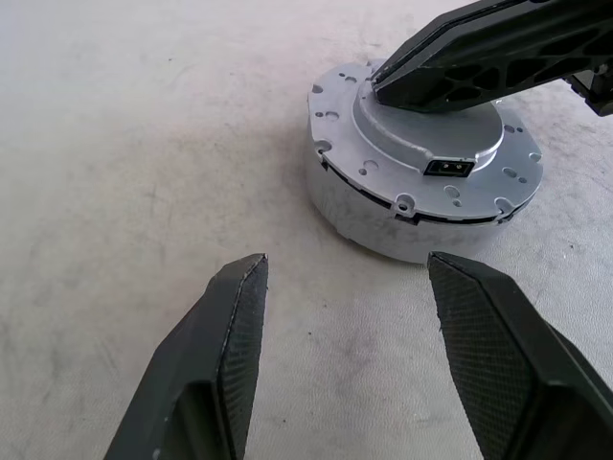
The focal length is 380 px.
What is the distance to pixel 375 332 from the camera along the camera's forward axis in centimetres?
11.5

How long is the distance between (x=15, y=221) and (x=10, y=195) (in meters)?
0.01

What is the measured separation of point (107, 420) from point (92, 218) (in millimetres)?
69

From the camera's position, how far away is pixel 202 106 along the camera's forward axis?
6.77 inches

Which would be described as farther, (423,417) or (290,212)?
(290,212)

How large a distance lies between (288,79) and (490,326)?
0.16 m

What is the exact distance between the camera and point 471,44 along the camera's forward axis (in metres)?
0.10

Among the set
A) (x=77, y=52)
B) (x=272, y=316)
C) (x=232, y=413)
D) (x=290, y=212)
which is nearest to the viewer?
(x=232, y=413)

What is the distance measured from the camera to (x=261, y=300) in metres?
0.10

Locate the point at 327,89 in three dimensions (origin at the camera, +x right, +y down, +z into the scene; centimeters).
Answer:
(0.8, -5.5, 14.4)

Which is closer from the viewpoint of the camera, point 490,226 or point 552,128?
point 490,226

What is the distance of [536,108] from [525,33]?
126 mm

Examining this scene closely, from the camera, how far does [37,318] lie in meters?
0.11

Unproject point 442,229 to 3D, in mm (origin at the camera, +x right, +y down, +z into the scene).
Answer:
(39, -1, 109)

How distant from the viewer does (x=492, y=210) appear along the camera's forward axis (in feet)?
0.36

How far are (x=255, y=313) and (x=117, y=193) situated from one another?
8.1 cm

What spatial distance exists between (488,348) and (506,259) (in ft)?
0.27

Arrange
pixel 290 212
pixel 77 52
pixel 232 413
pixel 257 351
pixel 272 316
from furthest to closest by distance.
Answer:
pixel 77 52, pixel 290 212, pixel 272 316, pixel 257 351, pixel 232 413

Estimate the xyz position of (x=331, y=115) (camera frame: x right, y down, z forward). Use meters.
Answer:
(0.009, -0.042, 0.135)

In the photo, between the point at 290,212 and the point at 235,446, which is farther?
the point at 290,212

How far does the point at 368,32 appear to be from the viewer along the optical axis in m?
0.23

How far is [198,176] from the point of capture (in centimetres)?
14.7

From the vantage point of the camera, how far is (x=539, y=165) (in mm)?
130
